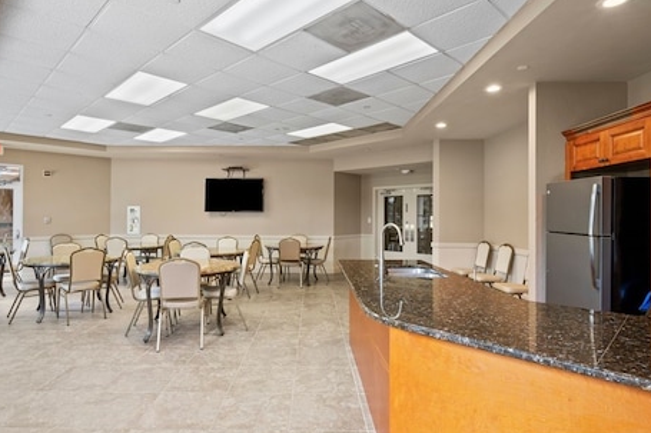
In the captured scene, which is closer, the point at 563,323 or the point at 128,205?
the point at 563,323

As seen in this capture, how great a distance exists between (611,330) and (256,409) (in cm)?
220

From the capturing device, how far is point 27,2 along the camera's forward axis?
96.7 inches

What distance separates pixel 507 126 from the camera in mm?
5745

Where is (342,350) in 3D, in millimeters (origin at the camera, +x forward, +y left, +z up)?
(3972, -160, -1348)

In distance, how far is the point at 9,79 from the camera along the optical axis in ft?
12.9

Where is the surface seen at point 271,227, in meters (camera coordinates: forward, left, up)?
(9.08, 1.30, -0.26)

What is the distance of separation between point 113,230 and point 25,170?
6.98 ft

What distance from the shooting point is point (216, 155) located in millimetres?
8336

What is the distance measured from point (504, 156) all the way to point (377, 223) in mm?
4263

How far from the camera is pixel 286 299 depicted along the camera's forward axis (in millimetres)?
6410

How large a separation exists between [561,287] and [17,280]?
6.85 m

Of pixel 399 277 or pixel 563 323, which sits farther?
pixel 399 277

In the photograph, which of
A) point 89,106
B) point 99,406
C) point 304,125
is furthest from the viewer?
point 304,125

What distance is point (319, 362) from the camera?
3.67 metres

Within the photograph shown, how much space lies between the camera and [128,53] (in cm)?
333

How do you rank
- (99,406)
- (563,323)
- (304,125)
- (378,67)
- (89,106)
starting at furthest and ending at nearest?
1. (304,125)
2. (89,106)
3. (378,67)
4. (99,406)
5. (563,323)

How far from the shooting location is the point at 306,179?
908cm

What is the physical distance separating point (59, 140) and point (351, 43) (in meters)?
6.65

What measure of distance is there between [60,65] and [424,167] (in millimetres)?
6963

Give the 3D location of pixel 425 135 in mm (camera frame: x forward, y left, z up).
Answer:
(6436, -1621, 1345)

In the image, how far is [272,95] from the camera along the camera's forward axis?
460 cm
